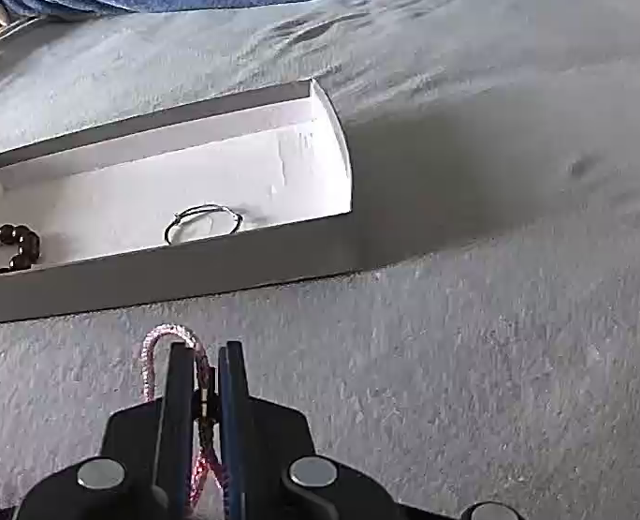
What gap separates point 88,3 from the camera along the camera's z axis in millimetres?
946

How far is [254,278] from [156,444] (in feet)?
0.712

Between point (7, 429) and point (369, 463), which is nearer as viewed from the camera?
point (369, 463)

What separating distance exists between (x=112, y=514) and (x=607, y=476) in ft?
0.616

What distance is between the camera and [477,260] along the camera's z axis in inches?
11.73

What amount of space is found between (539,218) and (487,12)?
0.432 m

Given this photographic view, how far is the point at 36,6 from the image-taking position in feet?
3.060

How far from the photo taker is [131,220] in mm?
378

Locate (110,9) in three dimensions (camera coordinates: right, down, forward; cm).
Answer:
(-38.0, -47.3, 96.1)

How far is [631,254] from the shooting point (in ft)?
0.915

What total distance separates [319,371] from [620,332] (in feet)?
0.467

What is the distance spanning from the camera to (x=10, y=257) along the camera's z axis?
36.3 cm

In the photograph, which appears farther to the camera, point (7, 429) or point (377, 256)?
point (377, 256)

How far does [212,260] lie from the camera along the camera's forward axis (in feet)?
0.947

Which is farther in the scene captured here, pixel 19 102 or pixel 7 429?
pixel 19 102

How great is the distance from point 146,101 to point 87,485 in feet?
1.809

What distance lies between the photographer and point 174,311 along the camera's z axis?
11.78 inches

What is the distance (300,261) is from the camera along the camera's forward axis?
29.5 centimetres

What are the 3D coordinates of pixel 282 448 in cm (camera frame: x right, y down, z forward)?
(-0.5, 2.9, 8.5)

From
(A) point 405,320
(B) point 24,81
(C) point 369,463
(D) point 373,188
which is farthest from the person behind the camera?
(B) point 24,81

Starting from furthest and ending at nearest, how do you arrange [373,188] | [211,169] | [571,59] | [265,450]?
1. [571,59]
2. [211,169]
3. [373,188]
4. [265,450]

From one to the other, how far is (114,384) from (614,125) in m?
0.380

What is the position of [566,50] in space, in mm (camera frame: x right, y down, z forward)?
(258, -202, 519)
